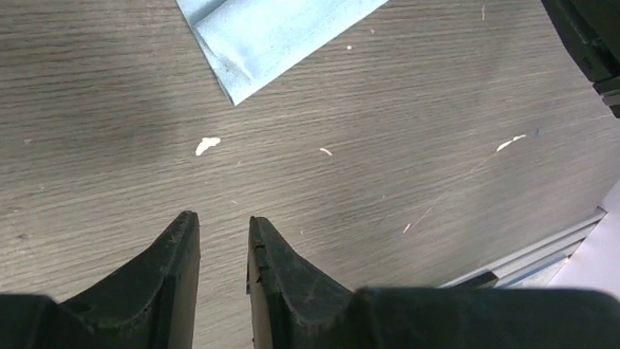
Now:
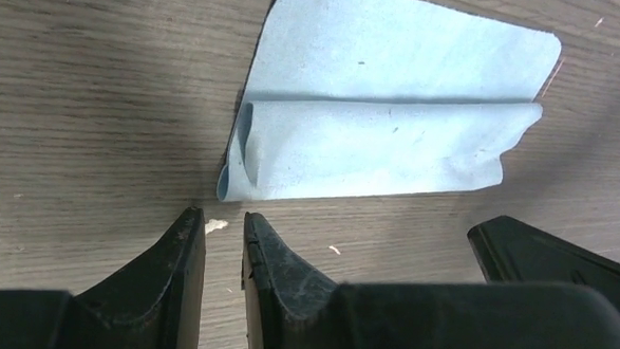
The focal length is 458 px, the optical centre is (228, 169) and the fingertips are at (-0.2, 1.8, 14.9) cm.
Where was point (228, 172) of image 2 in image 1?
[221, 81]
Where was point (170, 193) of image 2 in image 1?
[161, 118]
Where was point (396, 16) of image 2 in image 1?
out of view
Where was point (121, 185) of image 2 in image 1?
[116, 118]
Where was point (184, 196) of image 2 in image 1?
[175, 119]
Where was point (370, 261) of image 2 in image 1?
[363, 158]
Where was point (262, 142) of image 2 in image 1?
[229, 49]
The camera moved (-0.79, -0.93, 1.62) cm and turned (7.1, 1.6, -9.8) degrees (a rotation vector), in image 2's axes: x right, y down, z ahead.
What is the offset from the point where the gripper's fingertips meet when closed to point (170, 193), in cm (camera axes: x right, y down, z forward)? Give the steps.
Same point in image 1: (161, 118)
Lens distortion: small
Corrected for the turn = (161, 118) rotated by (-7.1, -1.6, 9.8) degrees = (153, 163)
Shift in y = 163 − 193 = -30 px
Pixels from centre = 163 − 169 = -6 px
Depth = (focal length × move down − pixels from centre × move ahead) / shift = (458 × (-0.93) − (-6) × 1.62) / (-30) = (-425.94 − (-9.72)) / (-30) = -416.22 / (-30) = 13.9 cm
Right of the camera = (x − centre x) × depth / focal length = (170 − 228) × 13.9 / 458 = -1.8 cm
Down from the camera = (y − centre y) × depth / focal length = (193 − 169) × 13.9 / 458 = 0.7 cm
From the fingertips = (right, down, depth) − fingertips = (-1.8, 0.7, 13.9) − (-0.2, 1.8, 14.9) = (-1.6, -1.1, -1.0) cm
Would the fingertips close on that exact spot? maybe
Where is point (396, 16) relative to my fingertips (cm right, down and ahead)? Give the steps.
Same point in image 1: out of view, so can't triangulate
Estimated depth ≈ 13.6 cm
Right of the camera = (x − centre x) × depth / focal length = (396 − 228) × 13.6 / 458 = 5.0 cm
Down from the camera = (y − centre y) × depth / focal length = (16 − 169) × 13.6 / 458 = -4.5 cm
From the fingertips = (right, down, depth) − fingertips = (5.0, -4.5, 13.6) − (-0.2, 1.8, 14.9) = (5.2, -6.3, -1.3) cm
Would the fingertips close on that exact spot? no
